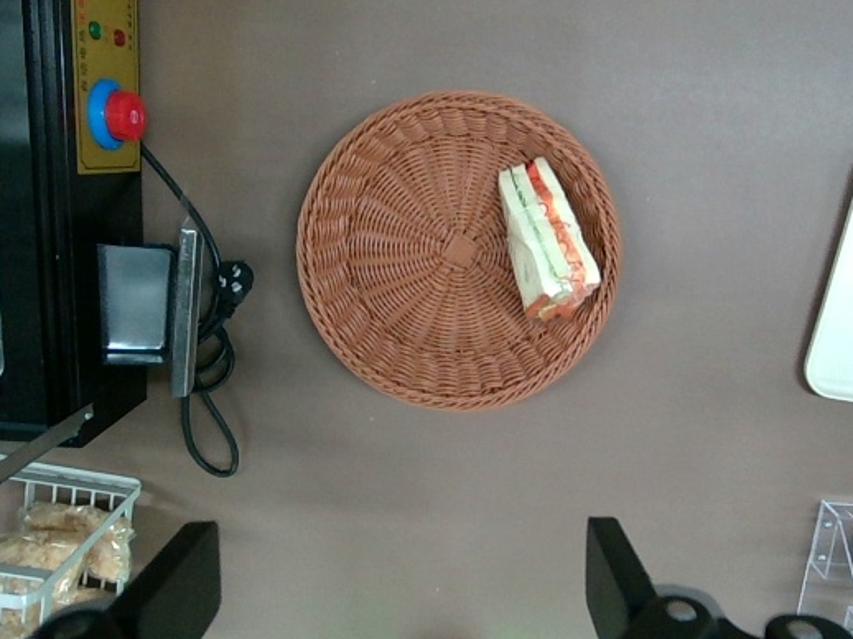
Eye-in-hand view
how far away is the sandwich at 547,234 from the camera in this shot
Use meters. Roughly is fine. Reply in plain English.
The sandwich at 547,234 sits 0.54 meters from the camera.
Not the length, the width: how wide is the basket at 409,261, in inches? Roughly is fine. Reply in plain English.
The basket at 409,261 is roughly 11 inches across.
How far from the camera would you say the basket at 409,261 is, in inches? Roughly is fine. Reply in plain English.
The camera is separated from the basket at 409,261 by 24 inches.
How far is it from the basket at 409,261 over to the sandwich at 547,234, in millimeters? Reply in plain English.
The segment joining the basket at 409,261 and the sandwich at 547,234 has a length of 147 millimeters.
